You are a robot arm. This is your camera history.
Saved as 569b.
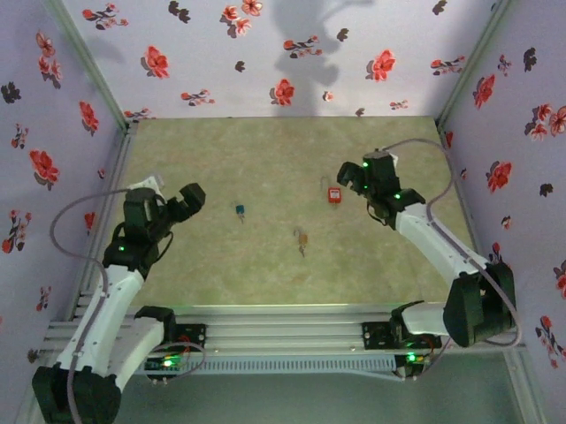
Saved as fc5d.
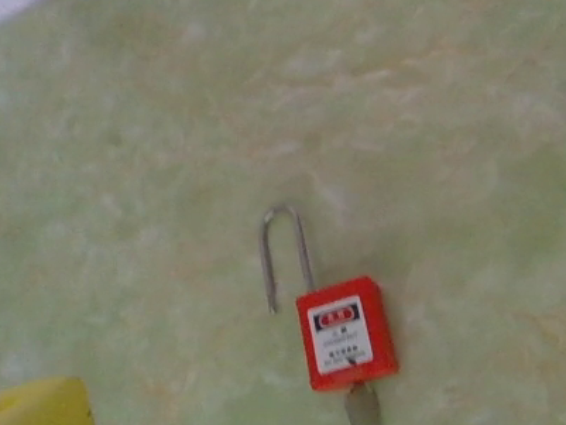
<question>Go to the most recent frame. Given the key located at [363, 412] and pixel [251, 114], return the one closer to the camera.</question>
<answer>The key located at [363, 412].</answer>
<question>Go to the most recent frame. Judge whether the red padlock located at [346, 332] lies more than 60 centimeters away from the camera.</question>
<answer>No.</answer>
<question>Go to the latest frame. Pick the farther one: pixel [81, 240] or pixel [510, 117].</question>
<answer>Pixel [81, 240].</answer>
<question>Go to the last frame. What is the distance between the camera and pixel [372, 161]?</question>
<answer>30 centimeters.</answer>
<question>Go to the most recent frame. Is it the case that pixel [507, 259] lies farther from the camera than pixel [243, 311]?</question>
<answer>No.</answer>
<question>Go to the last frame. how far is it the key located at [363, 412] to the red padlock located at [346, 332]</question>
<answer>4 centimeters.</answer>
